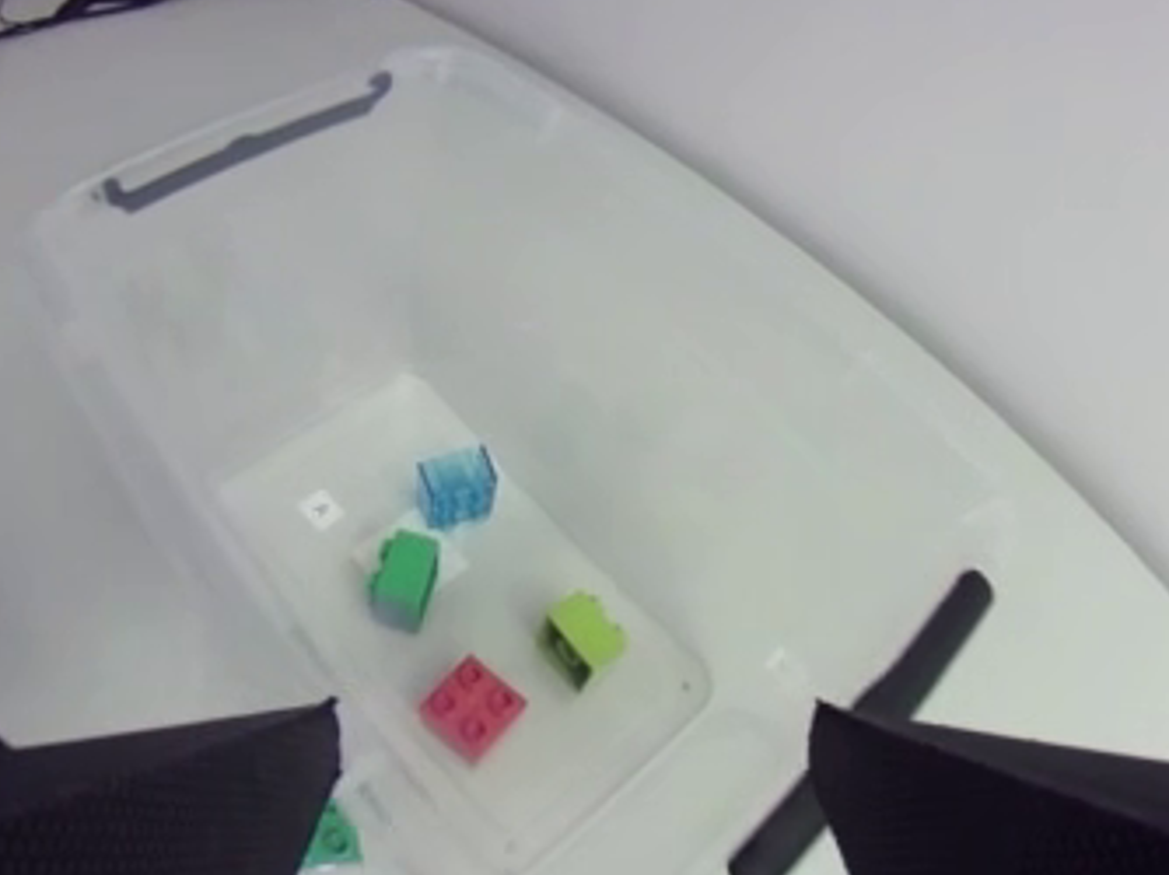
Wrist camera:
Putting the red brick at [470, 701] and the black latch handle in a lunchbox without changing their sideways order in the image, on which side does the black latch handle end up: right or left? Answer: right
If a printed copy of the photo were rotated by 180 degrees once, where would the black latch handle be, left or right? Answer: left
Someone says the red brick at [470, 701] is nearer to the camera than the black latch handle. Are they right? Answer: no
If this scene were split into depth-ordered layers for compositing, would the layer for the black latch handle sit above the layer for the red brick at [470, 701]? Answer: yes
